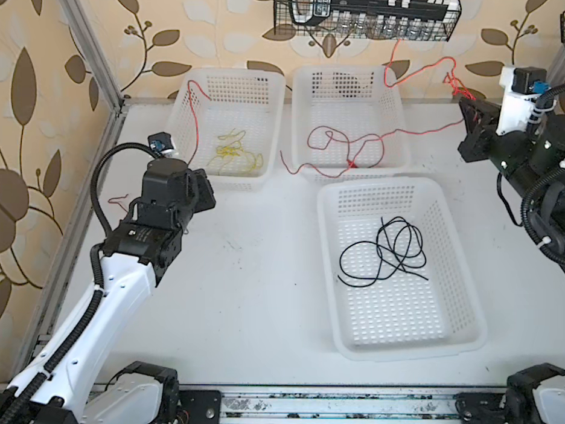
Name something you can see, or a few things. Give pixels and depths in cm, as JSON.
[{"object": "black cable", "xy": [396, 247], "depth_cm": 93.0}]
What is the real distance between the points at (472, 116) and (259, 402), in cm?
59.9
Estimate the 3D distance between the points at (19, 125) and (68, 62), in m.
0.24
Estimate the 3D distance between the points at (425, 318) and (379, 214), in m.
0.23
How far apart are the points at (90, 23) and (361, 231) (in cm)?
81.1
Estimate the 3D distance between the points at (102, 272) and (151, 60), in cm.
75.1
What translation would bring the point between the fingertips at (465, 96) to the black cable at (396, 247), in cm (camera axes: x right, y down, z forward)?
-5.3, 28.8, 24.5
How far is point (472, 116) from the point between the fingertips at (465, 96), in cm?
3.5
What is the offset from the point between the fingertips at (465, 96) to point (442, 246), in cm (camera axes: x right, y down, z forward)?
2.7, 27.5, 20.0
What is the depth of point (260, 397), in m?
0.78
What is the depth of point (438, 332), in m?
0.84
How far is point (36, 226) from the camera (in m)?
0.91
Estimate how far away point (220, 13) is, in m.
1.05
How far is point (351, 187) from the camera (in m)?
0.93
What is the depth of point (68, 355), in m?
0.44
